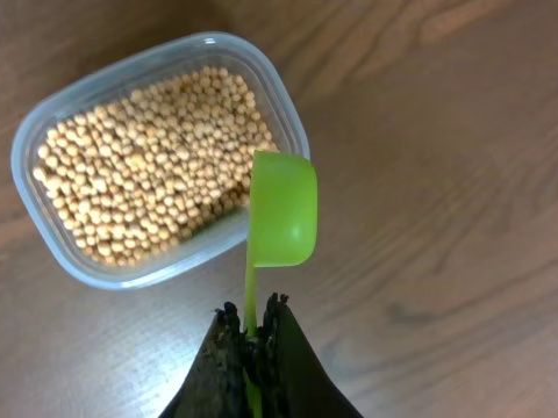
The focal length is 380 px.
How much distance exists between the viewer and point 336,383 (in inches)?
12.53

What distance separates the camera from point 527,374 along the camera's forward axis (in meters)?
0.37

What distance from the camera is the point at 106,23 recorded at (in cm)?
26.3

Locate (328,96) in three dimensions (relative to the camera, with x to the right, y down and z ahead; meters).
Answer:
(0.039, -0.090, 0.308)

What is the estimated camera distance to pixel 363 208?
31.9cm

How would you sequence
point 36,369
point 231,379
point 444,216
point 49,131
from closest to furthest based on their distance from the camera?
point 231,379 < point 49,131 < point 36,369 < point 444,216

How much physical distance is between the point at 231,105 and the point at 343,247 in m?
0.15

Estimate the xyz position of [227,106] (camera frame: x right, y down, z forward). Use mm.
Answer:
(-34, -67, 244)

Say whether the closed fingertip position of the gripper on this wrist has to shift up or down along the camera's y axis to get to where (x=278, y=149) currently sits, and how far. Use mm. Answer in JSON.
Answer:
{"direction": "up", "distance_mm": 73}

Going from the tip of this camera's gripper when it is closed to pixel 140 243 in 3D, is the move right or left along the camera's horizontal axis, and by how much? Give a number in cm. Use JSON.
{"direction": "left", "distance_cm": 7.5}

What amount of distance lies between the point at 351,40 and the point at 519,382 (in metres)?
0.34

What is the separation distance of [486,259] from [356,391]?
0.16m

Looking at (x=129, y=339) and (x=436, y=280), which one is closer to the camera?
(x=129, y=339)

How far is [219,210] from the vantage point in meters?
0.24

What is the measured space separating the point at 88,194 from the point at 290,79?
0.578 ft

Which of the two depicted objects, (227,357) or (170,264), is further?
(170,264)

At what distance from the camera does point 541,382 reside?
37.0 centimetres

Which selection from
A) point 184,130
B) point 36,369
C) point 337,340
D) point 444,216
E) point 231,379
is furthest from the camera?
point 444,216

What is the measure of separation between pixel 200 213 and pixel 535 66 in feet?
1.07

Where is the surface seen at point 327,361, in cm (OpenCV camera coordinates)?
(3.9, 12.6, 31.5)

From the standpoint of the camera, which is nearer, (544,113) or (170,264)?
(170,264)

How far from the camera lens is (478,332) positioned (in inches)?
13.83

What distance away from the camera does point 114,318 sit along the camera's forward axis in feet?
0.89

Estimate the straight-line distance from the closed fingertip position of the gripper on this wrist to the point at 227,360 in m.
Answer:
0.02

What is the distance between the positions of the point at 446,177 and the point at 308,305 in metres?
0.16

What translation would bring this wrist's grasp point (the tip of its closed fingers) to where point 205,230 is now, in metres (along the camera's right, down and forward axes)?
(-0.037, -0.021, 0.138)

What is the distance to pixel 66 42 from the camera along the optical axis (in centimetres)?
25.6
